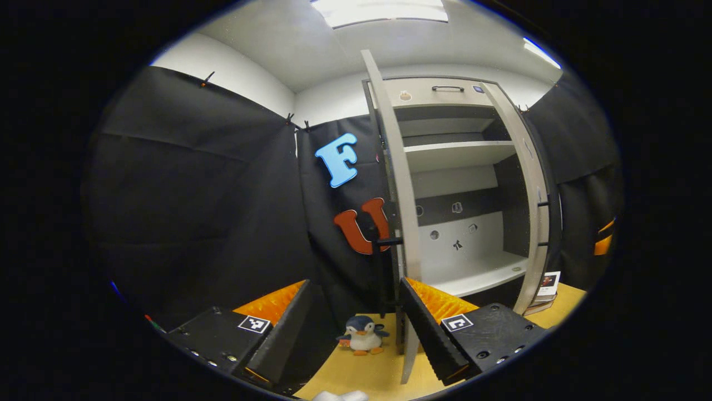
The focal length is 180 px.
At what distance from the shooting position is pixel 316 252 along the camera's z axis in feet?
3.41

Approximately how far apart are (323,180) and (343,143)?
0.28m

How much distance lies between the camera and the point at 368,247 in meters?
1.00

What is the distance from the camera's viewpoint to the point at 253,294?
554 mm

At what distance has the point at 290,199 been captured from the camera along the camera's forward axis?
91.6cm

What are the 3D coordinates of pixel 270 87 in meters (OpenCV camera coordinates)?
(-0.773, -1.139, 1.095)

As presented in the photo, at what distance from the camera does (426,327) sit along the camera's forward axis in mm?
74

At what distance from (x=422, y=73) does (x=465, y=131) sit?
119.4 cm

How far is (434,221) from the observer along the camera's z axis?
24.76 inches

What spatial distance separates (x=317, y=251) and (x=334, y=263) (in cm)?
12.8

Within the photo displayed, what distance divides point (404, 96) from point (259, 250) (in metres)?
0.83

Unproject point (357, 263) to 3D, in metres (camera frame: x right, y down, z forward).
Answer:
(-0.015, 0.394, 1.004)

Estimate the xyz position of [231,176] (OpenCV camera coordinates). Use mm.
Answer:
(-510, -124, 576)

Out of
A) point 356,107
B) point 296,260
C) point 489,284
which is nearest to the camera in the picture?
point 489,284

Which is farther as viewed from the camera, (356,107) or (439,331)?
(356,107)

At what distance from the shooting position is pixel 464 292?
0.37 meters

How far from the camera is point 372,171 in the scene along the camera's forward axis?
99.7 cm

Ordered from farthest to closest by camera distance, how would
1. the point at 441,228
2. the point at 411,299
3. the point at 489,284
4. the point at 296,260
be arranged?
the point at 296,260 > the point at 441,228 > the point at 489,284 > the point at 411,299

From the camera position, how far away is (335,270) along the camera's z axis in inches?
40.16

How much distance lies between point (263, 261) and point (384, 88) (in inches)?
31.45

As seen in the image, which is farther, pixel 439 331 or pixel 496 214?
pixel 496 214

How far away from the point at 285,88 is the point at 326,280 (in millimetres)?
1928

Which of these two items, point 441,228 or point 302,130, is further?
point 302,130
